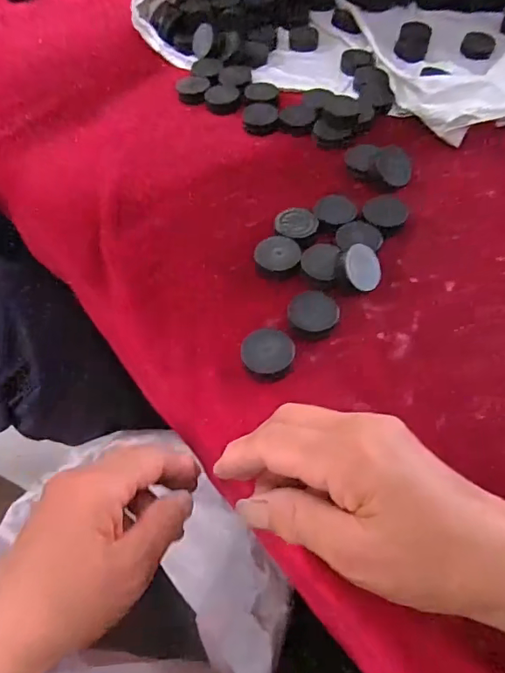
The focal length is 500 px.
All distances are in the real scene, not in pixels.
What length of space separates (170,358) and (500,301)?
22.7 centimetres

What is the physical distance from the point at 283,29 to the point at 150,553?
1.771ft

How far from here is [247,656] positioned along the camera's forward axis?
0.465 m

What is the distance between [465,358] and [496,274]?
0.264ft

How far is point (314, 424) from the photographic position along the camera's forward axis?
227 millimetres

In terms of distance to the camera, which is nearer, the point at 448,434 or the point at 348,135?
the point at 448,434

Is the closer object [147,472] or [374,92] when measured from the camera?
[147,472]

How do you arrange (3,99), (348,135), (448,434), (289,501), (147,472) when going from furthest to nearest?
(3,99) → (348,135) → (448,434) → (147,472) → (289,501)

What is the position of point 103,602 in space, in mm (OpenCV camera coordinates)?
(-67, 119, 223)

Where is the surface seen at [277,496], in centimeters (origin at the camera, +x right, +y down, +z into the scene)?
(1.1, 7.3, 22.9)

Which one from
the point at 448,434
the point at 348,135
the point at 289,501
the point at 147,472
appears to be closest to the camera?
the point at 289,501

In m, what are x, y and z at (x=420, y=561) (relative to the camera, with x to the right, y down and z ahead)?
(0.065, 0.087, 0.192)

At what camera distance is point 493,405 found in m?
0.300

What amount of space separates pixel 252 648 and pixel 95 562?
0.313m

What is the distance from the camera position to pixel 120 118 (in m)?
0.464

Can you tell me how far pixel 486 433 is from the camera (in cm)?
29.1

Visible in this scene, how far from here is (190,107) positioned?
472 millimetres

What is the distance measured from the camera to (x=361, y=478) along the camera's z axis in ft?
0.669

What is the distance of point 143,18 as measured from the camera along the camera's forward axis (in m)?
0.536

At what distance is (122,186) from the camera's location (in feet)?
1.366

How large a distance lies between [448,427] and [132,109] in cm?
39.6

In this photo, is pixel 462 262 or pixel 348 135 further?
pixel 348 135

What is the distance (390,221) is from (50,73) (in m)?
0.381
